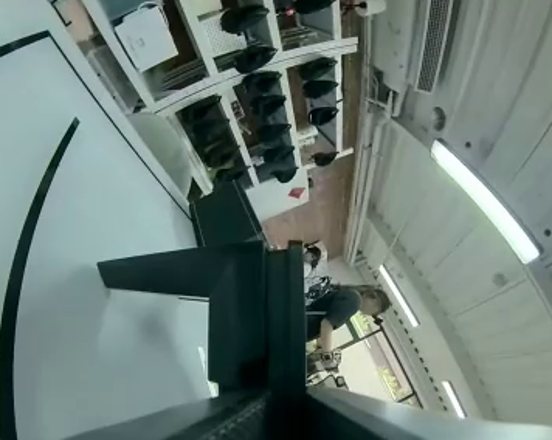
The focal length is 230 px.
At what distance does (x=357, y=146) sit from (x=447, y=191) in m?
1.39

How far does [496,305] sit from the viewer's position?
1881 mm

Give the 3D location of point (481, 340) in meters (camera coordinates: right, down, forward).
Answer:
(2.694, 1.430, 2.152)

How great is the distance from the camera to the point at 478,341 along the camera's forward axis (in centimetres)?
220.7

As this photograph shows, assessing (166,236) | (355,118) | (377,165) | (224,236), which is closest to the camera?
(166,236)

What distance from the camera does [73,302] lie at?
0.09 m

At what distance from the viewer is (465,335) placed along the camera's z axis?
8.043 ft

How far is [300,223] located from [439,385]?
13.968 ft

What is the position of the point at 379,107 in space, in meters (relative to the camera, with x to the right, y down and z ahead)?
(1.154, -1.332, 2.535)

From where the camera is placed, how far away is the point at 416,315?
3384mm

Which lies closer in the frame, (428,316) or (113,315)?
(113,315)

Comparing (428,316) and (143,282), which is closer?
(143,282)

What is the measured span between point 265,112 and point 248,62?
0.38 metres

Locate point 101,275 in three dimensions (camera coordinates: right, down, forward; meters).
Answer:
(-0.105, 0.028, 0.120)

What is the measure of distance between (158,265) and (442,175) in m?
3.03

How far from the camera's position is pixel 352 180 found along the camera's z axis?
3.91 metres

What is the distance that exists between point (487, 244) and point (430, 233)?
952mm

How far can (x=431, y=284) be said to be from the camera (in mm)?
3108

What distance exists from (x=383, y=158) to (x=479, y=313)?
8.453 feet

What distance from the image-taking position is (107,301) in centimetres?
11.8

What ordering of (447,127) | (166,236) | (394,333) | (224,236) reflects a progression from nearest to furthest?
(166,236)
(224,236)
(447,127)
(394,333)

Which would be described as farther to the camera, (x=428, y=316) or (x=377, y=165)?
(x=377, y=165)

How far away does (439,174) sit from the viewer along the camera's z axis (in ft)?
7.90
